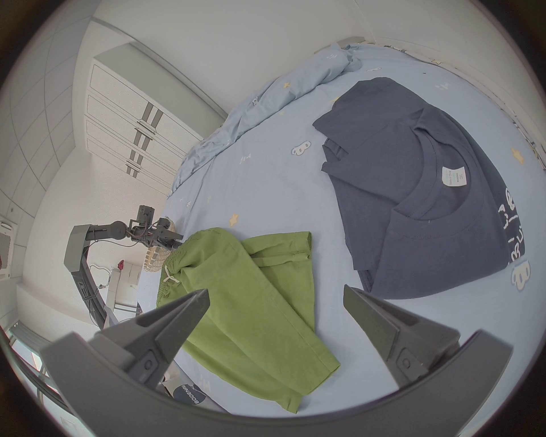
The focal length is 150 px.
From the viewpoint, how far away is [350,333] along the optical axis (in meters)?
0.130

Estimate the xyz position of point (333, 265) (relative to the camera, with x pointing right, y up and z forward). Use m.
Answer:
(0.080, -0.060, 0.179)

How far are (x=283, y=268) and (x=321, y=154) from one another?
0.228 metres

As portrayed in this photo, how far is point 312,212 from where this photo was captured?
235 millimetres

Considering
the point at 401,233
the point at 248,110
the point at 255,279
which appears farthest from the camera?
the point at 248,110

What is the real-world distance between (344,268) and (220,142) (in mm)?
793

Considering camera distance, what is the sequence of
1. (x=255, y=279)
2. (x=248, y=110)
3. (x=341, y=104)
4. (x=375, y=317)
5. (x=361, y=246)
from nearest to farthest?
1. (x=375, y=317)
2. (x=361, y=246)
3. (x=255, y=279)
4. (x=341, y=104)
5. (x=248, y=110)

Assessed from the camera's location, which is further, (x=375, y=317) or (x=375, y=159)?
(x=375, y=159)

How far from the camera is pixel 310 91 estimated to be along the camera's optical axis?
44.4cm

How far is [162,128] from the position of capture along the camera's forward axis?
1088 mm

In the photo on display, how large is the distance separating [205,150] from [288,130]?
61.4 cm

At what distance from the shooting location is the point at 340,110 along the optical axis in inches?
10.93

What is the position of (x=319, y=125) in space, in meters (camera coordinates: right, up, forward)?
(0.113, 0.224, 0.307)

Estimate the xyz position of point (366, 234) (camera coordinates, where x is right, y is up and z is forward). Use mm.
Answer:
(116, -19, 162)

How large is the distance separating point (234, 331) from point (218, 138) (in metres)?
0.824

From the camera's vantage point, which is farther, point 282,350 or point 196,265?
point 196,265

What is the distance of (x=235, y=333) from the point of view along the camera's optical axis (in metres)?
0.189

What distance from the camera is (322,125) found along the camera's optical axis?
30.0 cm

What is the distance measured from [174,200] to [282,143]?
38.13 inches

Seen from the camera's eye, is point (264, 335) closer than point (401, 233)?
No

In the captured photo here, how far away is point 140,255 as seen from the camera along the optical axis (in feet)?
7.872

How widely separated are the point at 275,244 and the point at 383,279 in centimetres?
15.5

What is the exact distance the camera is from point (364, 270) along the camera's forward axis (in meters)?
0.149
